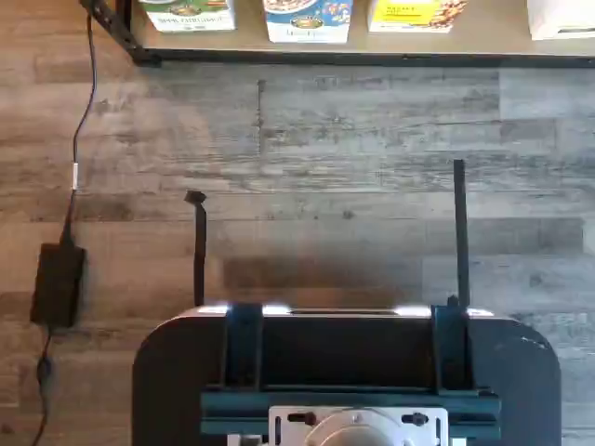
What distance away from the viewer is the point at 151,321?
99.2 cm

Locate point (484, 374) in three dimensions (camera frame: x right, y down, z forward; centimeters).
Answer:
(20.9, 16.5, 65.8)

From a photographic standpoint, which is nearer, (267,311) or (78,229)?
(267,311)

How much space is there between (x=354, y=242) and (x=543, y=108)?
1.322 ft

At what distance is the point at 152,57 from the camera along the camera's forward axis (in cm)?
95.3

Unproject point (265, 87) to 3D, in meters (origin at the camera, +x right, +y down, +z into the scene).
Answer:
(-0.071, -0.257, 0.991)

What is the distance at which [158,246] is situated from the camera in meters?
0.994

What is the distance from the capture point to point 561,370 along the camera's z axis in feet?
3.203

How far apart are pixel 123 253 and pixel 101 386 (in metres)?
0.235

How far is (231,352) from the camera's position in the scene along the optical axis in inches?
25.82

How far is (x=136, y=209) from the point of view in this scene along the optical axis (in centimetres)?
99.5

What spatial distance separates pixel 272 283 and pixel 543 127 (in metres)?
0.545

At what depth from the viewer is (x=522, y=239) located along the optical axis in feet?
3.215

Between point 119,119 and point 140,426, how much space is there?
1.827 feet

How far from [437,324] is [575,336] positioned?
46.1 centimetres

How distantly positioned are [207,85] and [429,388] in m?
0.649

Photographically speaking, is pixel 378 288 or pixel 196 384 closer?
pixel 196 384

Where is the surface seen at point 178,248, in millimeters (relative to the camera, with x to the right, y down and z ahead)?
(-224, 27, 993)

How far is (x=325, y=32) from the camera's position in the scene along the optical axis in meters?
0.860

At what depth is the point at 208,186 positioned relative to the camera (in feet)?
3.254
